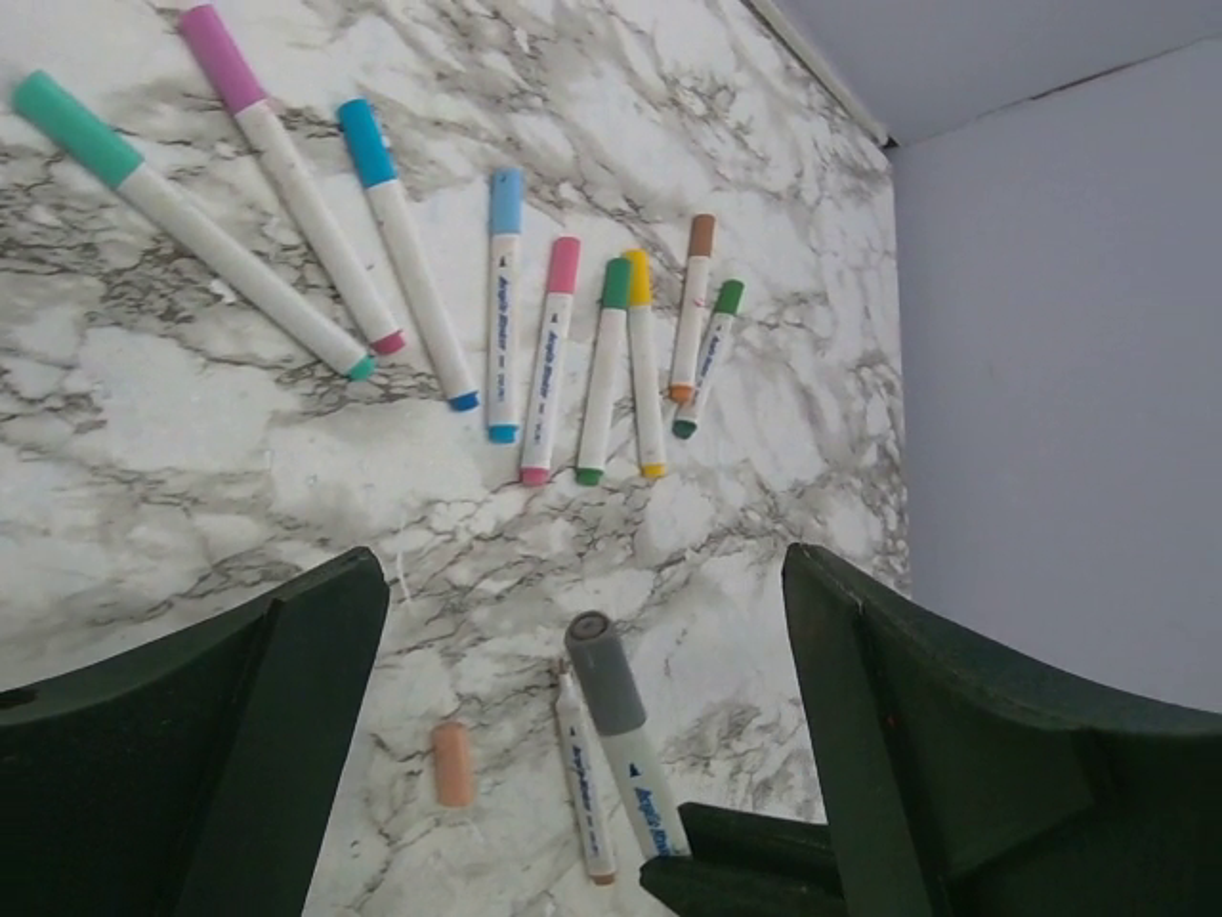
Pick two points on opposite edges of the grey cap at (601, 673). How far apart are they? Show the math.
Actual span ≈ 1.1 cm
Opposite edges: (579, 681), (626, 665)
Span in the image = √((626 - 579)² + (681 - 665)²) = 50 px
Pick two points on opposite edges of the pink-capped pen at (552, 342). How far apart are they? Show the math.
Actual span ≈ 12.3 cm
Opposite edges: (533, 486), (566, 238)
Span in the image = √((566 - 533)² + (486 - 238)²) = 250 px
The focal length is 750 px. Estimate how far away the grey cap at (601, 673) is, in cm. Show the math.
Distance = focal length · actual span / span in the image = 750 · 1.1 / 50 = 16.5 cm
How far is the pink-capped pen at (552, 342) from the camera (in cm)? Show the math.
Distance = focal length · actual span / span in the image = 750 · 12.3 / 250 = 36.9 cm
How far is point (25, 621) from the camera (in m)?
0.198
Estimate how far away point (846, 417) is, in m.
0.629
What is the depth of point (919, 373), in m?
0.768
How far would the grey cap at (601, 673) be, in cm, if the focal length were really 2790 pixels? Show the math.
Distance = focal length · actual span / span in the image = 2790 · 1.1 / 50 = 61.4 cm
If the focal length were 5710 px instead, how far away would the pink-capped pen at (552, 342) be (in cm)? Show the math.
Distance = focal length · actual span / span in the image = 5710 · 12.3 / 250 = 280.9 cm
